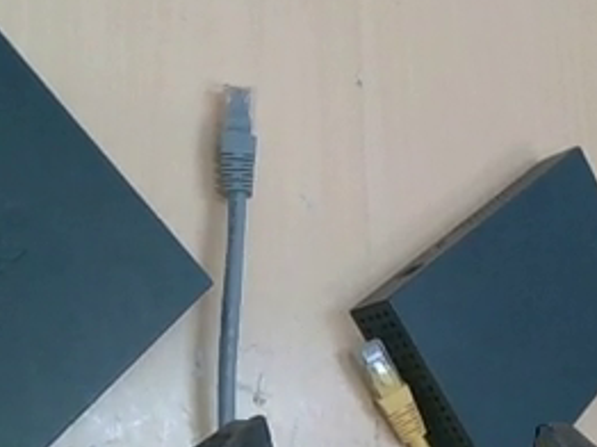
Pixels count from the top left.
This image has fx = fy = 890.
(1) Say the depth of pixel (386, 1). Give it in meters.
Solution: 0.416 m.
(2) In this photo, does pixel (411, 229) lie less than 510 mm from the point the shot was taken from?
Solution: Yep.
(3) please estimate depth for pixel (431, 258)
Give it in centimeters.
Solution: 36.0 cm.
